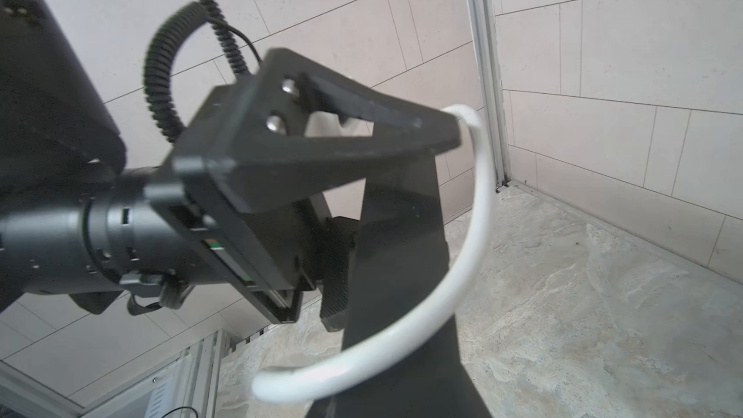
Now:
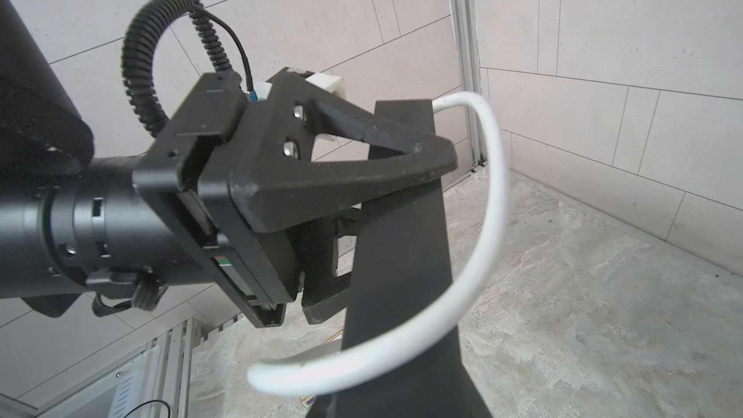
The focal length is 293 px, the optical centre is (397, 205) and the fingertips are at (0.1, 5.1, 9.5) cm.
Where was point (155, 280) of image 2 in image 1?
[178, 281]
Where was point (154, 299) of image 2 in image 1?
[178, 298]
